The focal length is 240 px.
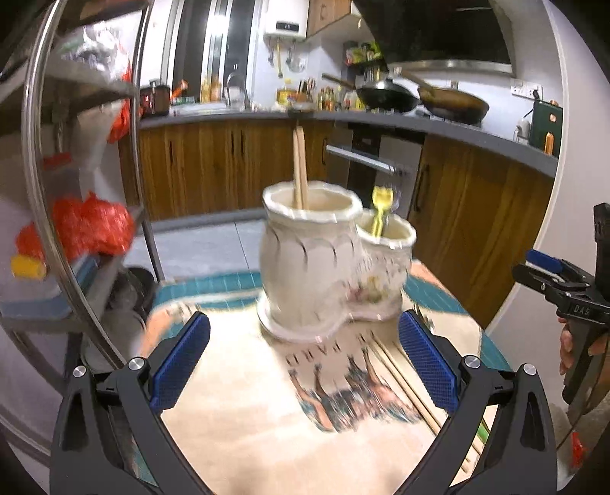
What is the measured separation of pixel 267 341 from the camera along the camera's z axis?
0.800 feet

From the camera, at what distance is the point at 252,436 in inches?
5.86

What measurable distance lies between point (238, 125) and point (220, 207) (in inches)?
22.55

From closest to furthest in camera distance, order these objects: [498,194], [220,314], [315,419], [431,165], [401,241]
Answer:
[315,419] → [401,241] → [220,314] → [498,194] → [431,165]

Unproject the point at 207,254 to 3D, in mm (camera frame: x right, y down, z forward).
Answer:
(-553, 25, 1298)

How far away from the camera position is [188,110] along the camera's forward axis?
147.1 centimetres

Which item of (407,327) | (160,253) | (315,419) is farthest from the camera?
(160,253)

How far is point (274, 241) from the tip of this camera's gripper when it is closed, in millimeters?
74

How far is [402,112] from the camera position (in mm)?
1006

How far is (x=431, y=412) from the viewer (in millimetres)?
166

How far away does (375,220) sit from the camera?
10.61 inches

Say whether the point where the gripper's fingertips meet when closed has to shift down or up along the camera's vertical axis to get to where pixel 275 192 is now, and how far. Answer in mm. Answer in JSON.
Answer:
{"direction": "up", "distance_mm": 87}

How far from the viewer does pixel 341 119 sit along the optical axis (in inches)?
36.19

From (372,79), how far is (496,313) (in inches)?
65.15

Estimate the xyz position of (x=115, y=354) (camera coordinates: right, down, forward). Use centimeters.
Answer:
(-38.4, 21.5, 33.2)

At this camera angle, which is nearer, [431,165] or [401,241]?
[401,241]

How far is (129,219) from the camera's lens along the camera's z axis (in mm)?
507

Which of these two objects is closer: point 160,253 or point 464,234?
point 464,234

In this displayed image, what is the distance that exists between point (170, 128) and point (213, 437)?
1.519 metres

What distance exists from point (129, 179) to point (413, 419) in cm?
170.7

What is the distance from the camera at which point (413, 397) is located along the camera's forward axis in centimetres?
18.5

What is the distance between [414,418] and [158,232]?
171.9cm

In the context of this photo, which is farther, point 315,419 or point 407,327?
point 315,419

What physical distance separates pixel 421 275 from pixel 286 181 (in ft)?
4.595

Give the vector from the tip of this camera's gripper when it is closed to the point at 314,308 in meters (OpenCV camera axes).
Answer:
(0.011, 0.018, 0.076)

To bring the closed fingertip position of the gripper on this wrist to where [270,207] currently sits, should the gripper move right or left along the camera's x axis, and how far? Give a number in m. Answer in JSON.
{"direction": "left", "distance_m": 0.024}

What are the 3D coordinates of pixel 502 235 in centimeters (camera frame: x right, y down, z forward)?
(47.0, -3.4, 40.1)
